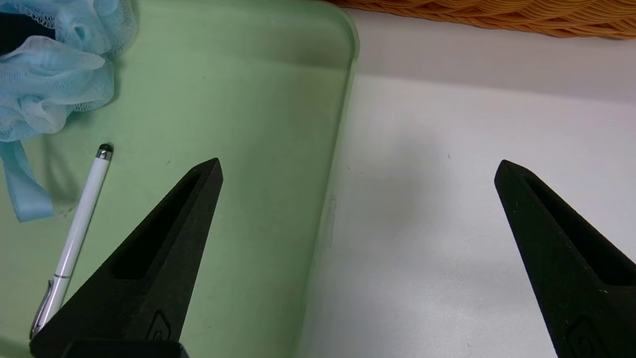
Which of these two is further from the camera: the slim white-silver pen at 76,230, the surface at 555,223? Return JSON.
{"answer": "slim white-silver pen at 76,230"}
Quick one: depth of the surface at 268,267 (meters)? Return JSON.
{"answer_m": 0.228}
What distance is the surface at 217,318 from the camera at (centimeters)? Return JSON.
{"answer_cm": 22.7}
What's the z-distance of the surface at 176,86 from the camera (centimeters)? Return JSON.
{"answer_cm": 26.0}
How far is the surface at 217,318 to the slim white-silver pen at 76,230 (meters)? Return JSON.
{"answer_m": 0.116}
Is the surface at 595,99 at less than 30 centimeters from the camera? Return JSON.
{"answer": true}
